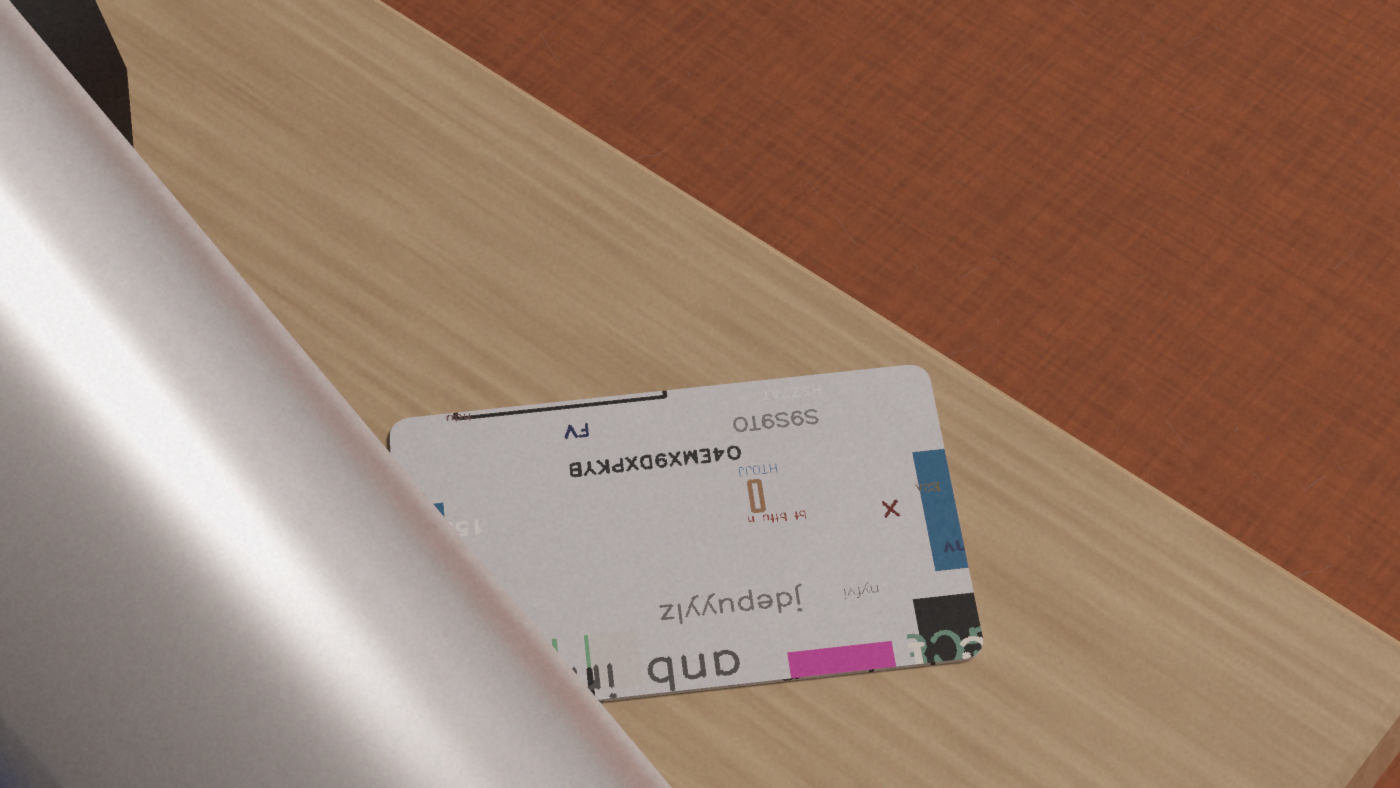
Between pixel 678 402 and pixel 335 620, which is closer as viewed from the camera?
pixel 335 620

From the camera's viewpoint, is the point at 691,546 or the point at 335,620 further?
the point at 691,546

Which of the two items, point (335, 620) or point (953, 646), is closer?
point (335, 620)

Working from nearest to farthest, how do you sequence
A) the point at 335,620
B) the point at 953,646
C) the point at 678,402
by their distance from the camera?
the point at 335,620 → the point at 953,646 → the point at 678,402

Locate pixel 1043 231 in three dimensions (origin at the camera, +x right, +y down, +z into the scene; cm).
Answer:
(20.0, -9.5, 153.3)

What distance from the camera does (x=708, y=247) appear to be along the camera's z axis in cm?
43.6

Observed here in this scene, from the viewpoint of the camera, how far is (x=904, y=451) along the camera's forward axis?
1.346ft

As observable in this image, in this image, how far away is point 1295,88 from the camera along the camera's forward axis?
1.592 m

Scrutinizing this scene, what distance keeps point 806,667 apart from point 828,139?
1205mm

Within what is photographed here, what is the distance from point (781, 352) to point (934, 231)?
1.122m

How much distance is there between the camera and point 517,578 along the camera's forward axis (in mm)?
399

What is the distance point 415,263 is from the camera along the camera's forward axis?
435 millimetres

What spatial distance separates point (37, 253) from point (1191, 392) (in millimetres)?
1334

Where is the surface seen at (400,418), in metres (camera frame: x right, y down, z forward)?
(-0.047, 0.004, 0.417)

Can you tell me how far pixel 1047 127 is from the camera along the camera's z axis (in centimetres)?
157.8

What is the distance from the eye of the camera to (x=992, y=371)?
4.842ft

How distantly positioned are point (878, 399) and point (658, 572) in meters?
0.047

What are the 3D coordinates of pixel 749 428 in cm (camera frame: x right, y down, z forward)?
(0.8, 0.5, 41.3)

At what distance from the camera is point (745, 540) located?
402mm

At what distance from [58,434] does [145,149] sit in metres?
0.293

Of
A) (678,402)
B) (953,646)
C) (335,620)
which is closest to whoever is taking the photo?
(335,620)

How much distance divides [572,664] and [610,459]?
0.037 m

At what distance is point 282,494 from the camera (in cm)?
17.2
